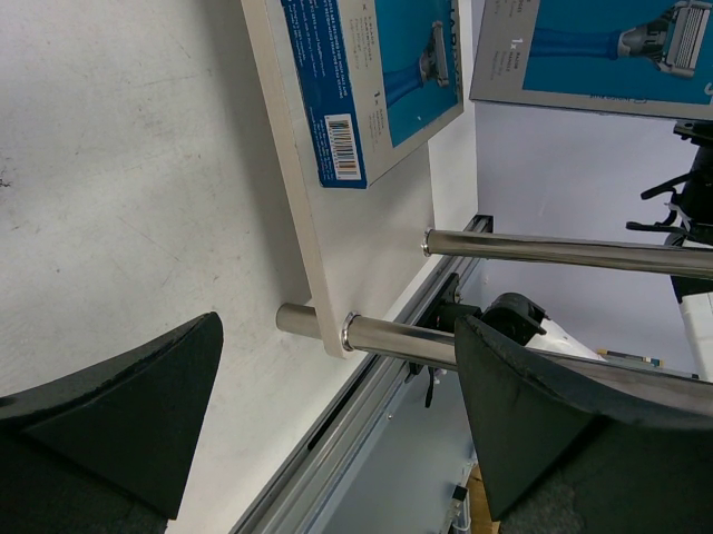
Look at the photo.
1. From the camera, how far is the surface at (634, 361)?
0.903 m.
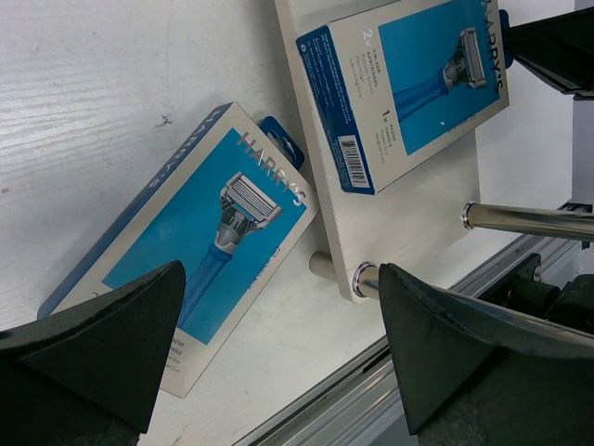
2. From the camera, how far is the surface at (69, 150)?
0.232 m.
